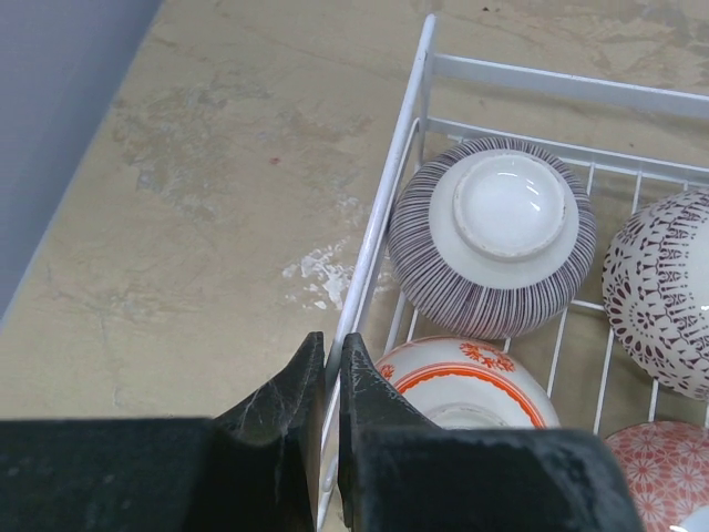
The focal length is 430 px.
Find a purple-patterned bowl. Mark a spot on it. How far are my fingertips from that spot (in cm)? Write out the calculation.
Where the fingertips would meet: at (336, 342), depth: about 14.8 cm
Purple-patterned bowl: at (656, 266), depth: about 19.9 cm
Ahead = object depth - fingertip depth = 19.9 - 14.8 = 5.1 cm
Right of the fingertips: about 14.6 cm
Down from the fingertips: about -2.6 cm
Straight-line distance = sqrt(ahead^2 + right^2 + down^2) = sqrt(5.1^2 + 14.6^2 + (-2.6)^2) = 15.7 cm
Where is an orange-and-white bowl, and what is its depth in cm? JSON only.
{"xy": [459, 381], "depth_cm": 18.9}
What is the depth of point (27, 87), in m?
0.309
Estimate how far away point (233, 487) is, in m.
0.048
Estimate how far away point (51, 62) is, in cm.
32.1
